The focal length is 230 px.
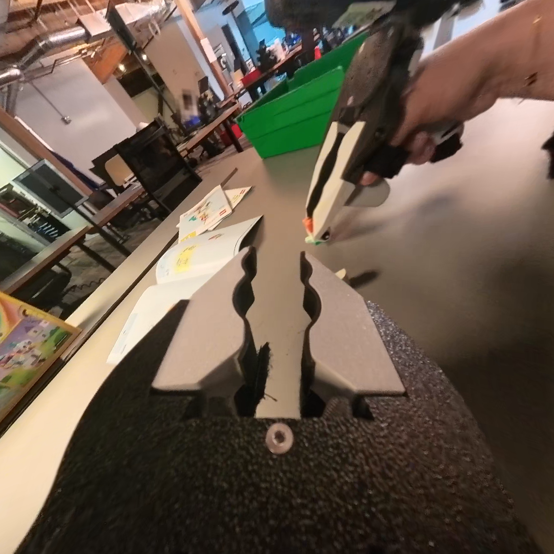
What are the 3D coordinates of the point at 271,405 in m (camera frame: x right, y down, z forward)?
(-0.004, 0.092, 0.166)

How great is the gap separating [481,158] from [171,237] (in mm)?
525

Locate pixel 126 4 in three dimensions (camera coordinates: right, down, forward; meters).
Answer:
(-2.961, -5.352, 4.565)

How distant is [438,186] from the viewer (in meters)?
0.231

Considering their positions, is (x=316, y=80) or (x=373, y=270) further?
(x=316, y=80)

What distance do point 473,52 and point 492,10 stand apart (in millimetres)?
996

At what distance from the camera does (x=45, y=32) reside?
383.9 centimetres

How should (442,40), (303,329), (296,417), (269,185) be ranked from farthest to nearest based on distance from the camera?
(442,40), (269,185), (303,329), (296,417)

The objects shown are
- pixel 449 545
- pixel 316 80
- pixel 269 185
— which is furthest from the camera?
pixel 269 185

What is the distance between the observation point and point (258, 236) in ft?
1.104

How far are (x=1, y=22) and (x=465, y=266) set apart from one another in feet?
17.140

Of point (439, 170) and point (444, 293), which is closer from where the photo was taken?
point (444, 293)

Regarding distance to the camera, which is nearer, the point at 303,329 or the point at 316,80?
the point at 303,329

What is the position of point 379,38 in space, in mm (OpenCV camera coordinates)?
(72, -168, 163)

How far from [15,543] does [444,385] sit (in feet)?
1.123

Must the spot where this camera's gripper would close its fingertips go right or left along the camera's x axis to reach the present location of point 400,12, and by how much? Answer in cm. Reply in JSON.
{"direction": "right", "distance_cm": 7.9}

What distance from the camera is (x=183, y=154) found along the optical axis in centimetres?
243.6

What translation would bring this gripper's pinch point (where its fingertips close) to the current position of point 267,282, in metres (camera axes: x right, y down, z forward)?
(-0.011, 0.022, 0.106)

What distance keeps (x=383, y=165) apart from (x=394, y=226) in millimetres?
65

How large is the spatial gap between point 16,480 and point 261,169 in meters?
0.589

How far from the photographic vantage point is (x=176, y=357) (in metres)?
0.071

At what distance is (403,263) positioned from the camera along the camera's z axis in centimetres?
19.2

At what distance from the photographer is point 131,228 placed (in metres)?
4.456

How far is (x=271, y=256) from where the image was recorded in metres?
0.287

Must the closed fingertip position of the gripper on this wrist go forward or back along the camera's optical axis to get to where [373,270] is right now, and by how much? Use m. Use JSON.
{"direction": "forward", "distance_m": 0.049}

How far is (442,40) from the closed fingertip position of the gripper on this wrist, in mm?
1068

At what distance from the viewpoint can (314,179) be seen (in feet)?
0.787
